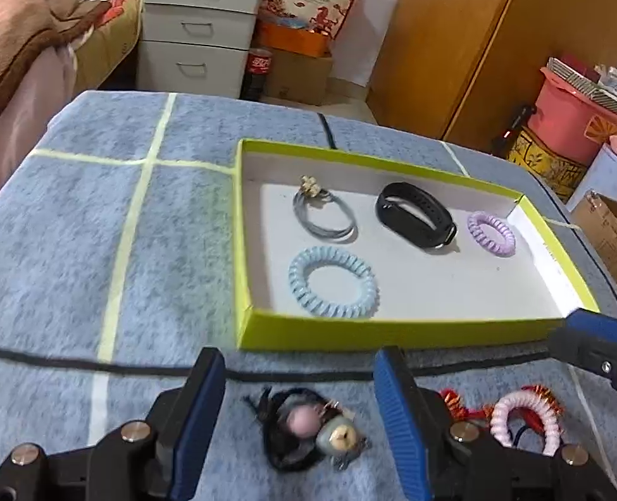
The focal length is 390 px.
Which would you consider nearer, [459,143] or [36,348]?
[36,348]

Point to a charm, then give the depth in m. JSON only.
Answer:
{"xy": [323, 210], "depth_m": 0.283}

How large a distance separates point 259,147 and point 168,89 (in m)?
1.187

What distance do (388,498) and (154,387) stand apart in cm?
11.9

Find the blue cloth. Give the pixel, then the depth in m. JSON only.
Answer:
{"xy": [50, 276], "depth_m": 0.179}

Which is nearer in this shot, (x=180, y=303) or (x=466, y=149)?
(x=180, y=303)

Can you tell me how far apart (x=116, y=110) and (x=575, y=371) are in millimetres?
449

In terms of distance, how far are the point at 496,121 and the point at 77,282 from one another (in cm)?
122.1

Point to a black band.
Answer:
(416, 214)

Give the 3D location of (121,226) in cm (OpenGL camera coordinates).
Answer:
(-11.5, 1.5, -22.0)

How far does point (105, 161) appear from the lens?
0.258 meters

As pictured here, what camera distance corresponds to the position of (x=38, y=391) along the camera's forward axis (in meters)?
0.136

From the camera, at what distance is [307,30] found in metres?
1.384

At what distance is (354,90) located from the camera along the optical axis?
1.808m

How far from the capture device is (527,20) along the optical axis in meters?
0.834

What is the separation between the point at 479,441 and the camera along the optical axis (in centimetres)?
7.2

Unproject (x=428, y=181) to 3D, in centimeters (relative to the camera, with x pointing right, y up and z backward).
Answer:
(10.2, 5.9, -31.8)

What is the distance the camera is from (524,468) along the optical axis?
66 mm

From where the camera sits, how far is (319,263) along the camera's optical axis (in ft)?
0.794

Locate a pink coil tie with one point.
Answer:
[524,419]

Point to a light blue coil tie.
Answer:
[333,281]

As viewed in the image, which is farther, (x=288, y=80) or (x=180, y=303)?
(x=288, y=80)

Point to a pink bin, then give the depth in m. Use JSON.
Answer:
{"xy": [581, 118], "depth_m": 0.856}
